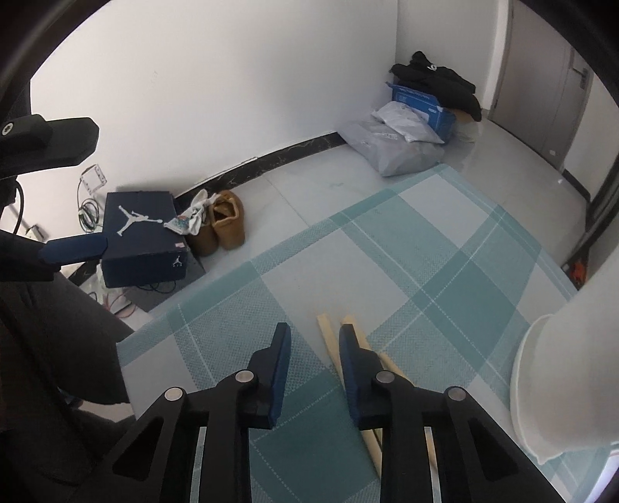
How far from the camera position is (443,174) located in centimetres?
23.0

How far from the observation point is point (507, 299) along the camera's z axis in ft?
0.48

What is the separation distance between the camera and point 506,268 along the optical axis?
0.536 feet

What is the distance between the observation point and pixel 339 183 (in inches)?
34.72

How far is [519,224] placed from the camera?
0.19 metres

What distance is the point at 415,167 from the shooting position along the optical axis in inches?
34.81

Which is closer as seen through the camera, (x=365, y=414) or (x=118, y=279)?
(x=365, y=414)

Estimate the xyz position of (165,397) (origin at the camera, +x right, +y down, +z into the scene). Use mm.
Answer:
(-53, 45, 63)

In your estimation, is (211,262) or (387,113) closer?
(211,262)

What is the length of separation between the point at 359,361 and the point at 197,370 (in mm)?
102

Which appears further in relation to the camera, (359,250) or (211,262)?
(211,262)

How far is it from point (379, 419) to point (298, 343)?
7.8 centimetres

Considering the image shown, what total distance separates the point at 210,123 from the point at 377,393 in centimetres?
90.4

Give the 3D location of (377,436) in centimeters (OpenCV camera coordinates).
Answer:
(3.3, 9.2, 10.5)

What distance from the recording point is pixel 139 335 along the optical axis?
137 millimetres

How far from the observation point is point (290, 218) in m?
0.79

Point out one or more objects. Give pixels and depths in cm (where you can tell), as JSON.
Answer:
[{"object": "shoe box", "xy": [142, 240], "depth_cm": 51.6}, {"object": "white bowl", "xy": [542, 387]}, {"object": "teal checked tablecloth", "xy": [425, 271], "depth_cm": 16.4}]

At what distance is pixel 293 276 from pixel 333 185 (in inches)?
31.09
